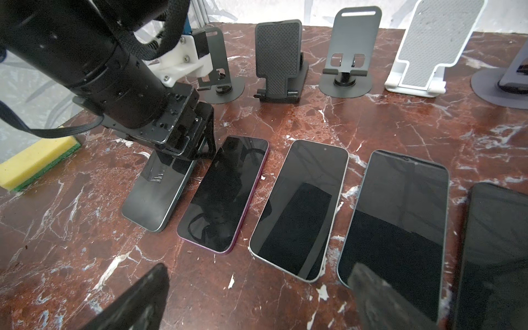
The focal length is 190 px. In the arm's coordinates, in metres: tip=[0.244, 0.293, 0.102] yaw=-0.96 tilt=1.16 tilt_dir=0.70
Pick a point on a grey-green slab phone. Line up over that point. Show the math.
Grey-green slab phone: at (154, 197)
Where the gripper would land: (276, 295)
Error right in the image ≈ -0.145 m
Error up in the image ≈ 0.102 m
Image right, in the arm's axes = (cos(yaw), sin(yaw)) = (cos(-0.96), sin(-0.96)) = (0.574, -0.819)
Image up, in the arm's axes = (-sin(yaw), cos(yaw)) = (0.819, 0.574)
Move = error right · image right + error up · image up = -0.145 · (0.574, -0.819) + 0.102 · (0.819, 0.574) = (0.000, 0.177) m
Goal = tip + move = (0.244, 0.293) + (0.000, 0.177) = (0.244, 0.470) m
Distance to move = √(0.000² + 0.177²) = 0.177 m
Already lined up (within 0.02 m)? 0.177 ≥ 0.02, so no
